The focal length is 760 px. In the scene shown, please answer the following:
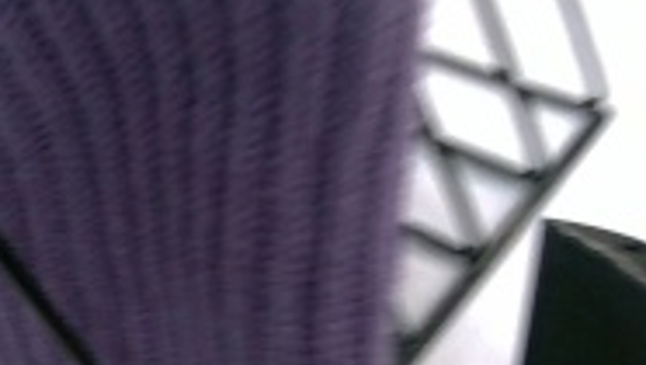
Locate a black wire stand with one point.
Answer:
(508,112)

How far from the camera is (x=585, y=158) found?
22.7 cm

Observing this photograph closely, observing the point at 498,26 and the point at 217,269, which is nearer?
the point at 217,269

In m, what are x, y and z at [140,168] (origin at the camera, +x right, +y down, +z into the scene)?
(-0.026, -0.002, 0.106)

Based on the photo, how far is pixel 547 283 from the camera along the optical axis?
0.106 m

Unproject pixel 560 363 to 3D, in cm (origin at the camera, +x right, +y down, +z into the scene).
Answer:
(3.0, 2.3, 10.3)

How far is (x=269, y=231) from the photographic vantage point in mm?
98

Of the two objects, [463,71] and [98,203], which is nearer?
[98,203]

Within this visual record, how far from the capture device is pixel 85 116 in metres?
0.105

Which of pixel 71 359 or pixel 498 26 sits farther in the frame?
pixel 498 26

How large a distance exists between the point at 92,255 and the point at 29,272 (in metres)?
0.016

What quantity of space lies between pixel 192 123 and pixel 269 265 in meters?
0.021

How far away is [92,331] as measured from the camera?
131mm

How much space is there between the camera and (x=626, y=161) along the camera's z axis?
22.6 centimetres

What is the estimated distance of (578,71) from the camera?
0.251 metres

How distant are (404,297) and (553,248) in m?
0.095

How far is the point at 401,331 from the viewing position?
0.619ft

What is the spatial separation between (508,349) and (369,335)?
0.092m
